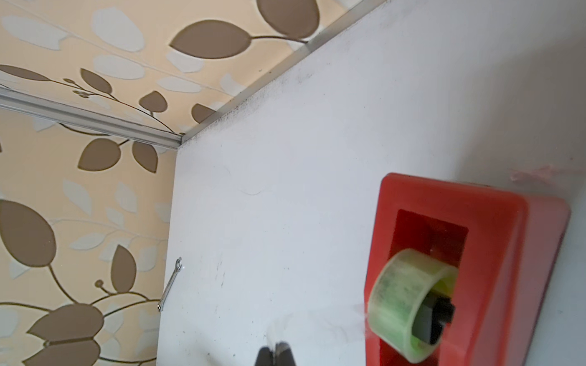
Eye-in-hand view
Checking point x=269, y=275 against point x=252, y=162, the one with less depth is point x=269, y=275.
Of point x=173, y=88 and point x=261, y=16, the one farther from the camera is point x=173, y=88.
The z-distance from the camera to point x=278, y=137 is 35.0cm.
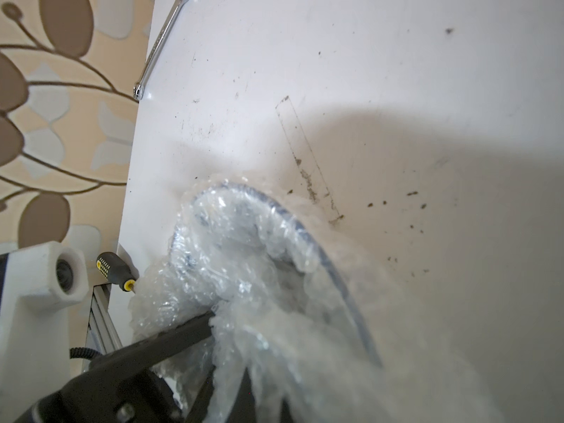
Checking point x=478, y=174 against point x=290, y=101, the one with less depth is point x=478, y=174.
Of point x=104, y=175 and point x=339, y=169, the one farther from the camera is point x=104, y=175.
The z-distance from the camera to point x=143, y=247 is 28.8cm.
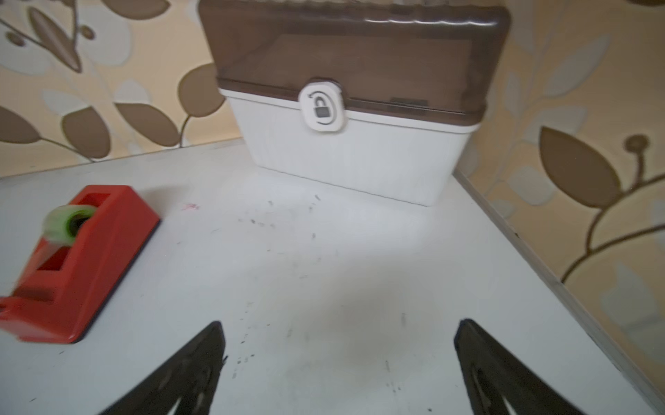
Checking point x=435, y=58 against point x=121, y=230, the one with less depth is point x=435, y=58.
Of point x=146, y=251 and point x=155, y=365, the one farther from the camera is point x=146, y=251.
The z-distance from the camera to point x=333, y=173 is 35.6cm.
